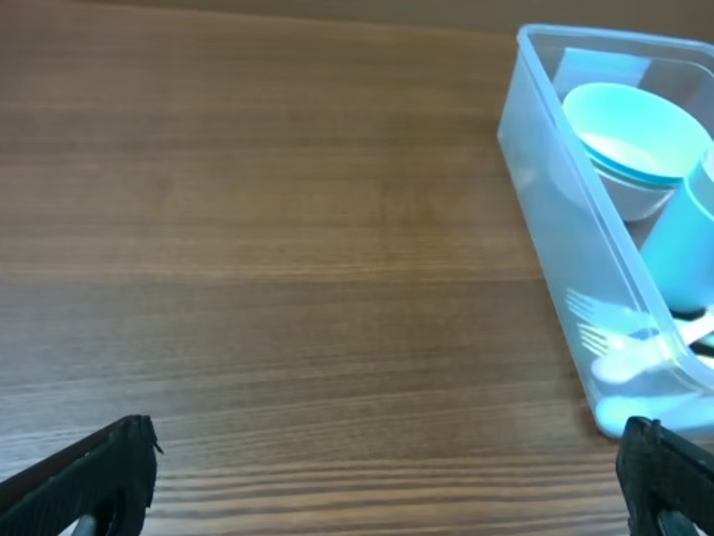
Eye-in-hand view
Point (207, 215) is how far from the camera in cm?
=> Somewhere near 35.6 cm.
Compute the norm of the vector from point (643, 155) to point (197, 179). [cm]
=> About 36.7 cm.
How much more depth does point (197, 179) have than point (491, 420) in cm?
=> Point (197, 179) is 10.6 cm farther back.
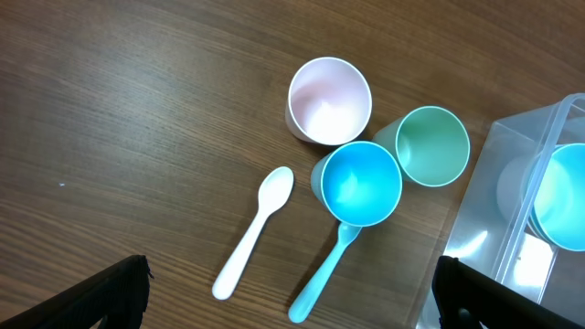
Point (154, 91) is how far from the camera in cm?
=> Somewhere near 31.6 cm.
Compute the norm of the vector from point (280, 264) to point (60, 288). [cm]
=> About 22.4 cm.
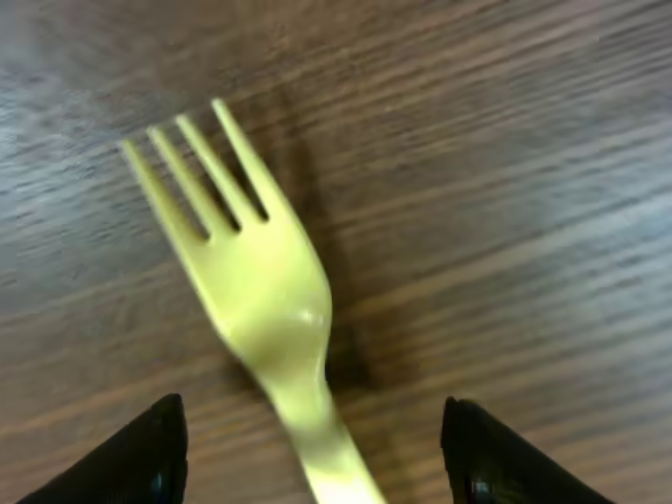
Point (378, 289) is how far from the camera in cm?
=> Somewhere near 10.3 cm.
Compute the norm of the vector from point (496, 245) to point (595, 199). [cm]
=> About 2.2 cm.
